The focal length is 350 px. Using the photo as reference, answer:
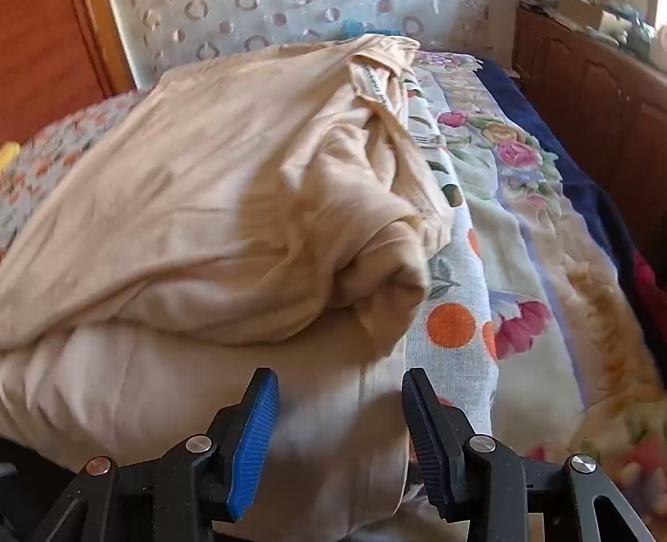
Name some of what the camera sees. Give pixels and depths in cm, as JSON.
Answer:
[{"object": "beige cotton garment", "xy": [206, 220], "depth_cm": 15.3}]

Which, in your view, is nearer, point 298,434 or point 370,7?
point 298,434

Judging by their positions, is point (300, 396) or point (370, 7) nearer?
point (300, 396)

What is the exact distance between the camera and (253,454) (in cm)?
7.8

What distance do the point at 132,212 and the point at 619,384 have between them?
48.9cm

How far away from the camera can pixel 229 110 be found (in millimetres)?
248

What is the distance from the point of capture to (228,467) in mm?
67

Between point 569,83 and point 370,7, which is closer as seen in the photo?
point 569,83

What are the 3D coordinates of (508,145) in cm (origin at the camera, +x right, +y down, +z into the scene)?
(35.4, -26.0, 63.9)

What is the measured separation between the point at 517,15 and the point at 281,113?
6.027 ft

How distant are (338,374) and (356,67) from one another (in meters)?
0.237

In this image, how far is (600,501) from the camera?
48 millimetres

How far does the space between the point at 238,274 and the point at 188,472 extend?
81 millimetres

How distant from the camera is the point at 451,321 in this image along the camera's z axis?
127 millimetres

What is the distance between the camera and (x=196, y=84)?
313 millimetres

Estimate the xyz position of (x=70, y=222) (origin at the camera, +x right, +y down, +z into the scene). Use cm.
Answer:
(-16.8, -3.3, 18.3)

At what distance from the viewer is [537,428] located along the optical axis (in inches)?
11.70

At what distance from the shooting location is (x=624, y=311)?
0.358m
